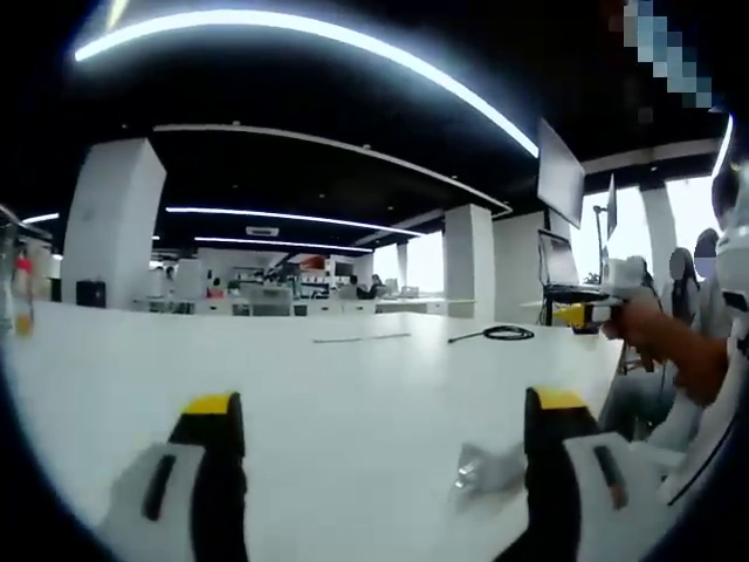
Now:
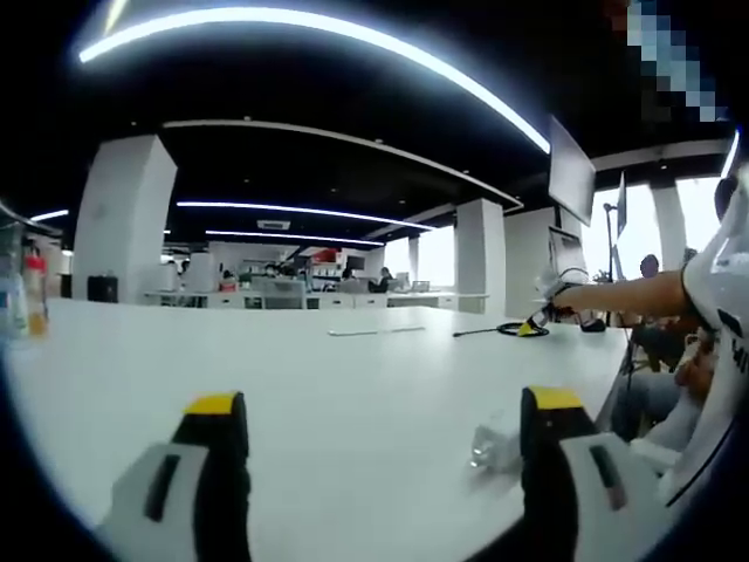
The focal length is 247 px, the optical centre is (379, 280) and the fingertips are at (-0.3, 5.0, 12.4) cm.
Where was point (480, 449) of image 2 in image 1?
[466, 468]
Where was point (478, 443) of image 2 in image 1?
[464, 461]
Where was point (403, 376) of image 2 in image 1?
[388, 384]
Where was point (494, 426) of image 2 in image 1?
[482, 443]
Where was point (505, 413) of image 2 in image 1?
[495, 427]
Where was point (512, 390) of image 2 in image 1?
[504, 398]
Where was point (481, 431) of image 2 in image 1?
[468, 449]
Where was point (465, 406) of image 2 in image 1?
[456, 416]
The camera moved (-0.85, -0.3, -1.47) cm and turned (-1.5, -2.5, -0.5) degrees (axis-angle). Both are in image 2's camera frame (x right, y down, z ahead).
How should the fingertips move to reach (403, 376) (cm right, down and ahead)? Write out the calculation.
In image 1: (388, 384)
Lens distortion: small
Corrected for the turn = (388, 384) rotated by (1.5, 2.5, 0.5) degrees = (398, 377)
Shift in x = 398 − 403 = -5 px, too small to triangulate
Depth ≈ 34.8 cm
Right of the camera ≈ 3.6 cm
Down from the camera ≈ 14.4 cm
Offset = (right, down, depth) − fingertips = (3.6, 14.4, 34.8) − (-0.3, 5.0, 12.4) = (3.9, 9.4, 22.4) cm
If I closed now, would that point be between the fingertips? no
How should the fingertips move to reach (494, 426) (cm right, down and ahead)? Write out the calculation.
In image 1: (482, 443)
Lens distortion: noticeable, but triangulation still works here
Corrected for the turn = (482, 443) rotated by (1.5, 2.5, 0.5) degrees = (492, 438)
Shift in y = 438 − 426 = 12 px
Pixels from centre = 438 − 280 = 158 px
Depth = (focal length × move down − pixels from centre × move ahead) / shift = (247 × (-0.3) − 158 × (-1.47)) / 12 = (-74.1 − (-232.26)) / 12 = 158.16 / 12 = 13.2 cm
Right of the camera ≈ 7.8 cm
Down from the camera ≈ 9.9 cm
Offset = (right, down, depth) − fingertips = (7.8, 9.9, 13.2) − (-0.3, 5.0, 12.4) = (8.1, 4.9, 0.8) cm
If I closed now, would that point be between the fingertips? no
